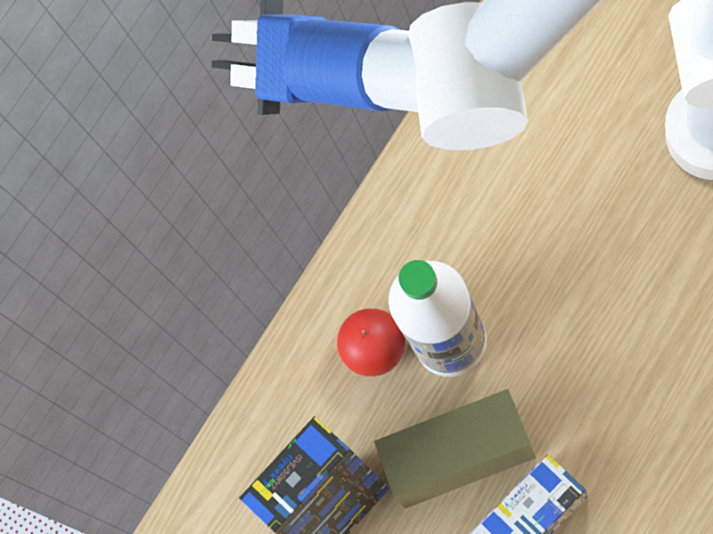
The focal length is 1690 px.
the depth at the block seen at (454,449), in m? 1.45 metres
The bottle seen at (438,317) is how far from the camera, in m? 1.38 metres
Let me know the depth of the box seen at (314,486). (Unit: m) 1.33 metres
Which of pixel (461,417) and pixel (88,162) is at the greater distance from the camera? pixel (88,162)
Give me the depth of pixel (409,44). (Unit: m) 1.12 metres
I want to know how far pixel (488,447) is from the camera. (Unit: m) 1.44 metres
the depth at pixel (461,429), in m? 1.45 metres
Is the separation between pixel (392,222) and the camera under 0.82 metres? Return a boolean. false
